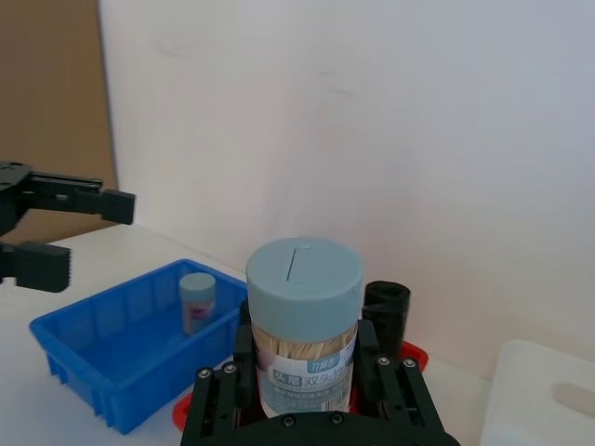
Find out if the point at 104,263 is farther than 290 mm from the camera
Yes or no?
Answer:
yes
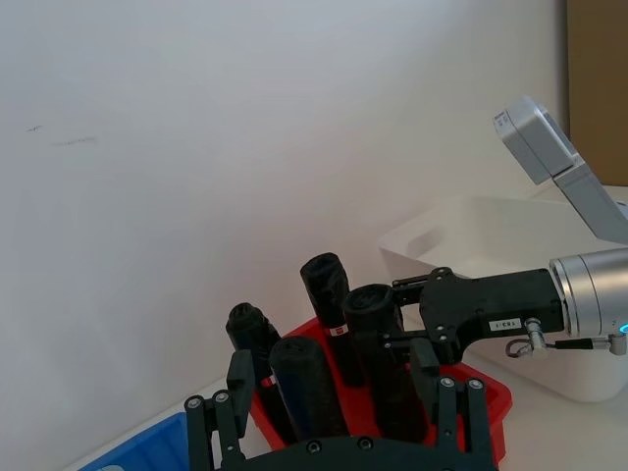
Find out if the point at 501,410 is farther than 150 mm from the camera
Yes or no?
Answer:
yes
